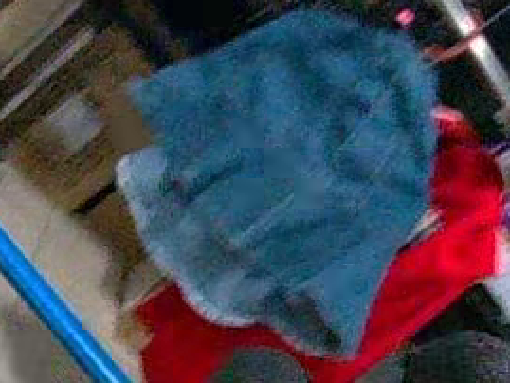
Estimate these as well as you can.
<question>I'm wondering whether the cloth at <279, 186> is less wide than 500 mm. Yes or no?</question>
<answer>Yes</answer>
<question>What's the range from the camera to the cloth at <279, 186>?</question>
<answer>894 mm</answer>
